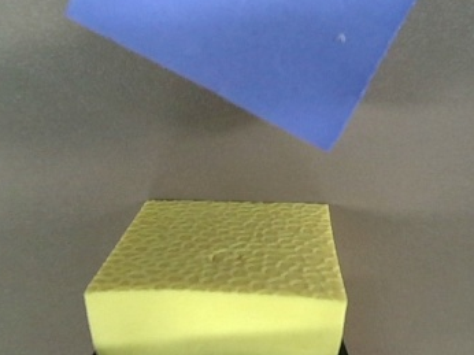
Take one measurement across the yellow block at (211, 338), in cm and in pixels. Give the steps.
Actual size: about 5.6 cm
Endpoints: (92, 338), (340, 338)
Size in pixels = 340 - 92 = 248 px
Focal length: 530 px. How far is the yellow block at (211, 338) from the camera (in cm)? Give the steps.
Depth = focal length * actual size / size in pixels = 530 * 5.6 / 248 = 12.0 cm
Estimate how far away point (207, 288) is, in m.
0.116
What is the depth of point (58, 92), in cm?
16.7
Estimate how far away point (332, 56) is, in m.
0.101
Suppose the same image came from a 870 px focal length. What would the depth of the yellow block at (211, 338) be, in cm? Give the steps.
Depth = focal length * actual size / size in pixels = 870 * 5.6 / 248 = 19.6 cm
